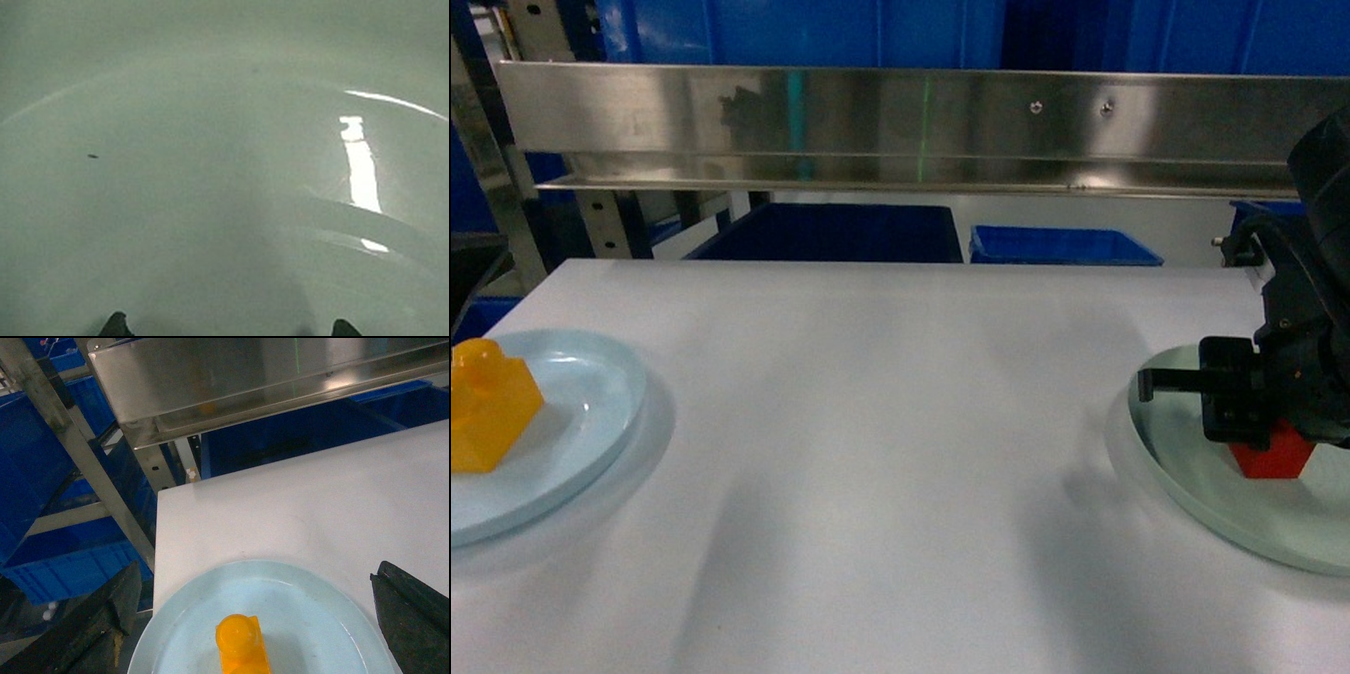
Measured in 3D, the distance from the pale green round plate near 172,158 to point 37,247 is 2.6 cm.
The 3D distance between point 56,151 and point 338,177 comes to 4.6 cm.
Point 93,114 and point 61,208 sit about 1.6 cm from each other.
